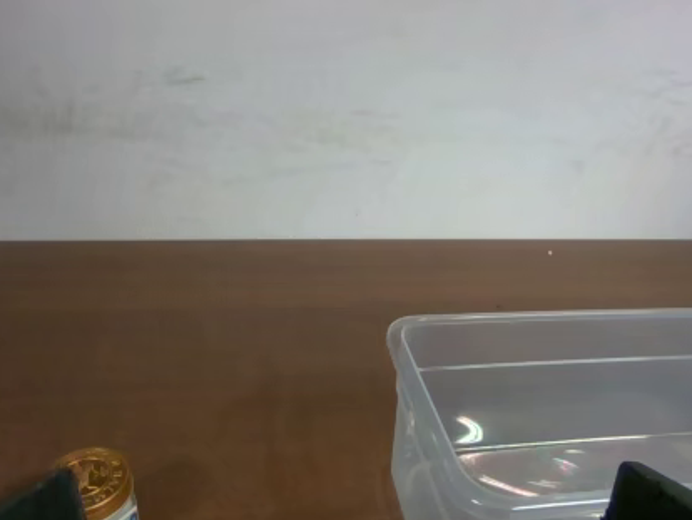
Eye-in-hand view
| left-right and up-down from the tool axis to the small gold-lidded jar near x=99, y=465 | Left: 11.6 centimetres, down: 10.5 centimetres |
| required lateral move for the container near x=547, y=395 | Right |
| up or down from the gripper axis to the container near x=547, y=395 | Down |
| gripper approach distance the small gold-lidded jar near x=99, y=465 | 11.9 centimetres |
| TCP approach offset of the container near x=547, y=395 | 20.3 centimetres |
